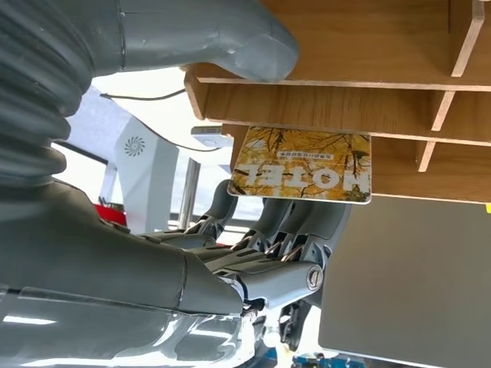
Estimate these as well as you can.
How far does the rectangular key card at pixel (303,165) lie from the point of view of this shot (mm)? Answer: 139 millimeters
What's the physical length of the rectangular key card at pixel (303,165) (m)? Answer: 0.057 meters
